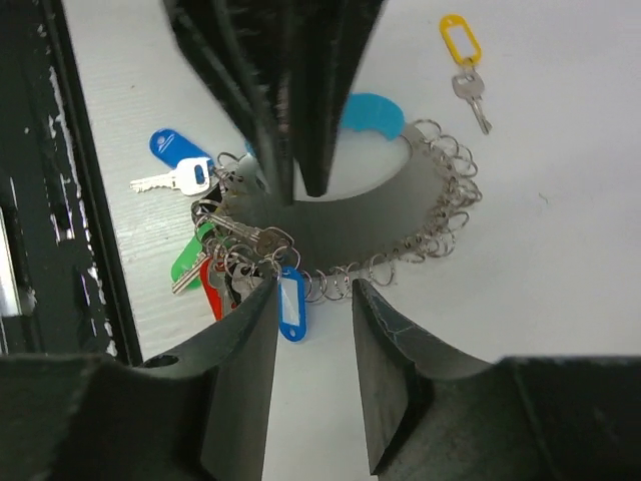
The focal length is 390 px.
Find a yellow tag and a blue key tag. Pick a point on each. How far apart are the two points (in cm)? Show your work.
Yellow tag: at (459, 39), depth ≈ 31.3 cm
Blue key tag: at (292, 318), depth ≈ 25.3 cm
Offset across the image ≈ 24.9 cm
Depth offset = 31.3 - 25.3 = 6.0 cm
Straight-line distance = √(offset across the image² + depth offset²) = √(24.9² + 6.0²) = 25.6 cm
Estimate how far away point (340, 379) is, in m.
0.255
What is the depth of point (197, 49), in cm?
13.2
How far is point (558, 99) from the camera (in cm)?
31.6
